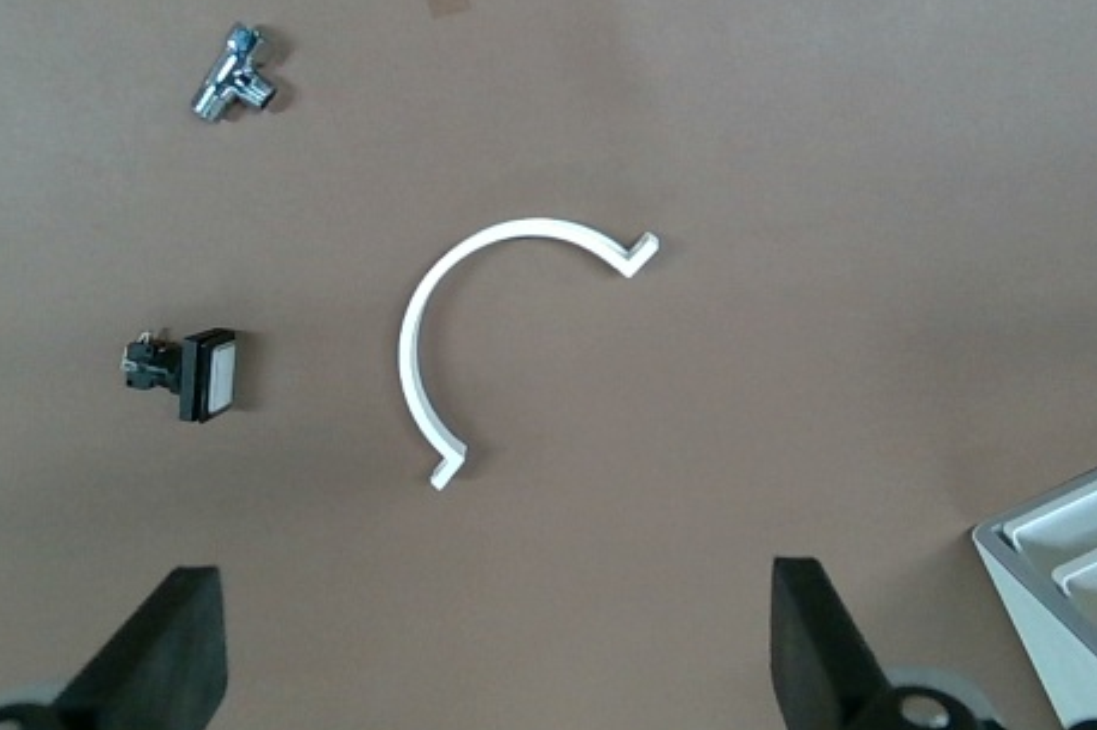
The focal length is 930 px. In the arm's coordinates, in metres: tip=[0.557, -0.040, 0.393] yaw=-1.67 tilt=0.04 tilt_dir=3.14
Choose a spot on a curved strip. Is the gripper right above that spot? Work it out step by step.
Curved strip: at (518, 230)
Spot straight below the gripper: (542, 251)
Offset right in the image ≈ -0.013 m
Offset up in the image ≈ 0.014 m
Image right, in the arm's axes = (cos(yaw), sin(yaw)) = (cos(-1.67), sin(-1.67)) = (-0.099, -0.995)
Image up, in the arm's axes = (-sin(yaw), cos(yaw)) = (0.995, -0.099)
Move = offset right × image right + offset up × image up = -0.013 × (-0.099, -0.995) + 0.014 × (0.995, -0.099) = (0.015, 0.012) m
Goal = tip + move = (0.557, -0.040) + (0.015, 0.012) = (0.572, -0.028) m
Distance to move = √(0.015² + 0.012²) = 0.019 m
Lined up (within 0.02 m)? 0.019 < 0.02, so yes
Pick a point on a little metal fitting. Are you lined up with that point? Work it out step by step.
Little metal fitting: at (235, 70)
Spot straight below the gripper: (542, 251)
Offset right in the image ≈ -0.174 m
Offset up in the image ≈ 0.110 m
Image right, in the arm's axes = (cos(yaw), sin(yaw)) = (cos(-1.67), sin(-1.67)) = (-0.099, -0.995)
Image up, in the arm's axes = (-sin(yaw), cos(yaw)) = (0.995, -0.099)
Move = offset right × image right + offset up × image up = -0.174 × (-0.099, -0.995) + 0.110 × (0.995, -0.099) = (0.127, 0.162) m
Goal = tip + move = (0.557, -0.040) + (0.127, 0.162) = (0.684, 0.122) m
Distance to move = √(0.127² + 0.162²) = 0.206 m
Lined up (within 0.02 m)? 0.206 ≥ 0.02, so no
